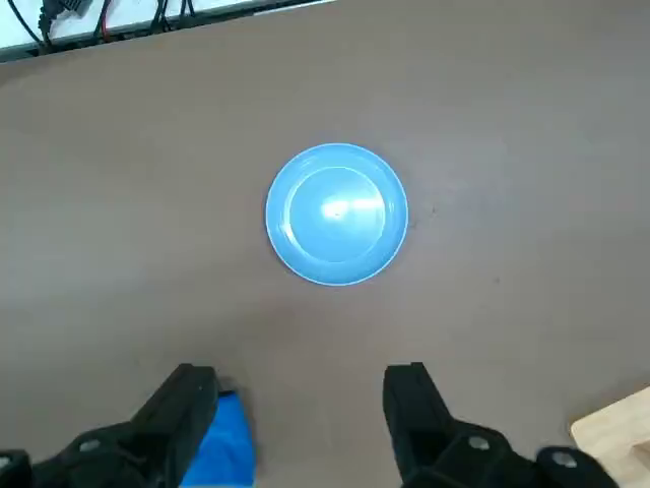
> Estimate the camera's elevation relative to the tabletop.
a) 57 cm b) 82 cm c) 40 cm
a
